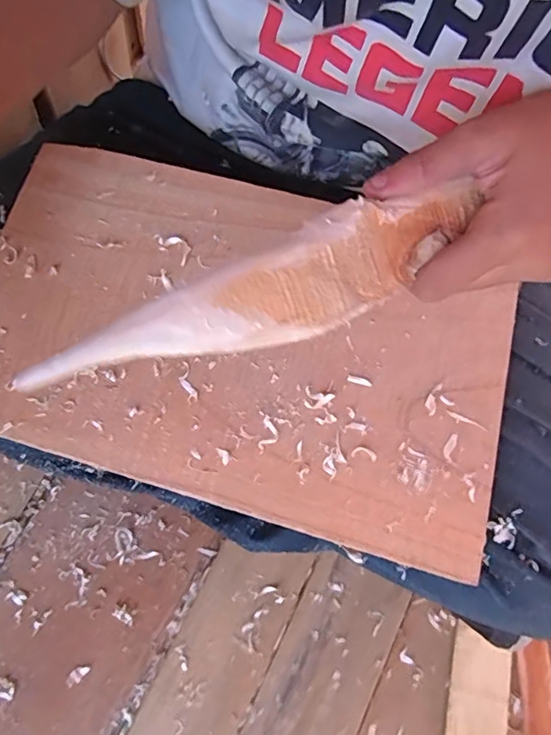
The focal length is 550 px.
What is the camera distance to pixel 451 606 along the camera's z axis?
368mm

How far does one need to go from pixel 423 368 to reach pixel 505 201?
0.11m

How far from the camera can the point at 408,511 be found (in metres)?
0.31

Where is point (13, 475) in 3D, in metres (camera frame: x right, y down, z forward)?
(-0.255, 0.104, 0.506)

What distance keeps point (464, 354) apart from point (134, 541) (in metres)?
0.35

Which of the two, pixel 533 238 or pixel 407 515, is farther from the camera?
pixel 407 515

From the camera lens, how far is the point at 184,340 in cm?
22.7

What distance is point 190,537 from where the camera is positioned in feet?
1.72

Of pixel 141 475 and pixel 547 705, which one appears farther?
pixel 547 705

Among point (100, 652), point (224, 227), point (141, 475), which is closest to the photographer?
point (141, 475)

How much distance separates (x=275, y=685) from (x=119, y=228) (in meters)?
0.42

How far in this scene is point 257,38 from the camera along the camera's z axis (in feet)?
1.08

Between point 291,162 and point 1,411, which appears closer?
point 1,411

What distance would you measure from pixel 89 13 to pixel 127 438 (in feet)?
0.82

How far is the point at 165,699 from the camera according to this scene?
0.48m

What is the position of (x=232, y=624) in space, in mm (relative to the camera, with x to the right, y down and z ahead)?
(-42, 234, 506)

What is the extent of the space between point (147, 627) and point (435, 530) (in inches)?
12.44

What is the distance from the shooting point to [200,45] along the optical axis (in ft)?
1.23

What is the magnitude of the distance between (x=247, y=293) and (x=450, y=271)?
98 mm

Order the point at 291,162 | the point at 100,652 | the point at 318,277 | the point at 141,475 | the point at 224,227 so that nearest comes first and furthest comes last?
the point at 318,277
the point at 141,475
the point at 224,227
the point at 291,162
the point at 100,652

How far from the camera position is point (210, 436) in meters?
0.32

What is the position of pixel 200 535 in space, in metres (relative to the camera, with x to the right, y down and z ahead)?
(-0.075, 0.160, 0.526)

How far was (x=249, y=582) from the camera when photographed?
0.52 m
